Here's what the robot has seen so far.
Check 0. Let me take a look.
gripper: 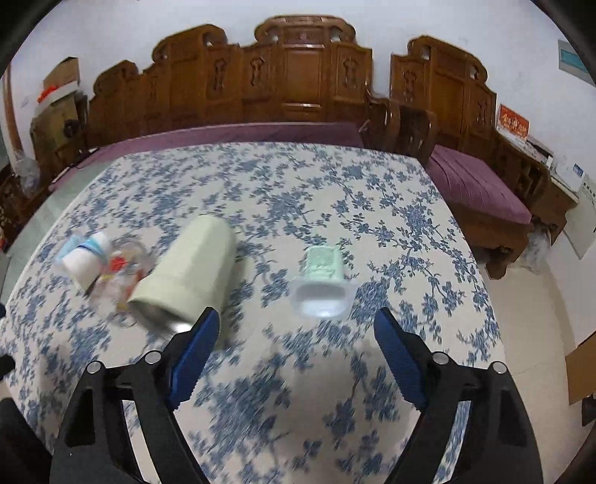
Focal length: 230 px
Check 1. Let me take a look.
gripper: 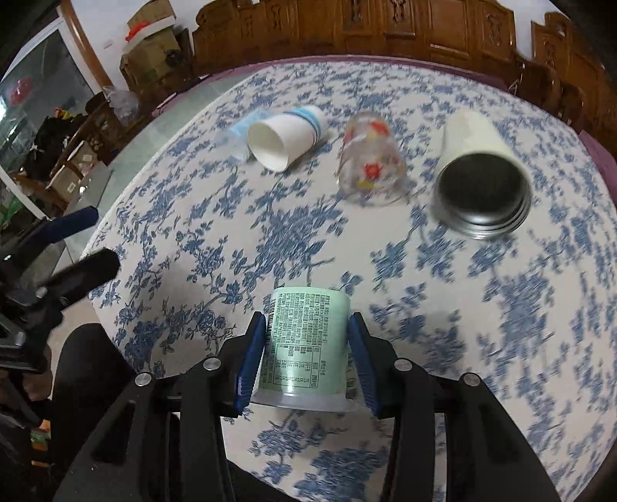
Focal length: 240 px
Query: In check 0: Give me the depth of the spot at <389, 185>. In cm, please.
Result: 43.2
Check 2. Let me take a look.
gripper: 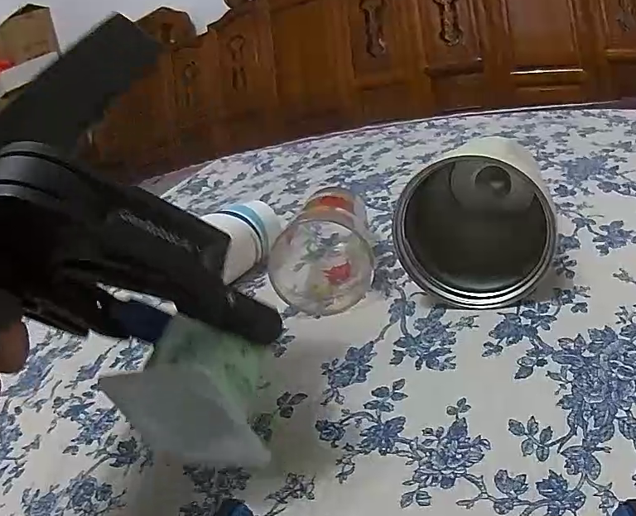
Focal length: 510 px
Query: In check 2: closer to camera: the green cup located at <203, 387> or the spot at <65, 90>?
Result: spot at <65, 90>
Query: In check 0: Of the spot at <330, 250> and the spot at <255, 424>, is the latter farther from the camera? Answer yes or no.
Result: no
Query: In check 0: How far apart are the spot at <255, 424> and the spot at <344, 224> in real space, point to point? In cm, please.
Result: 29.2
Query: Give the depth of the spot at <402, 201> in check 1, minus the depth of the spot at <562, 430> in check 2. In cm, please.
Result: 3.3
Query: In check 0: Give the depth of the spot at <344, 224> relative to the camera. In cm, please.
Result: 34.5
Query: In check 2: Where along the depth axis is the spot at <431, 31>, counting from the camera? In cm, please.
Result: 134.1
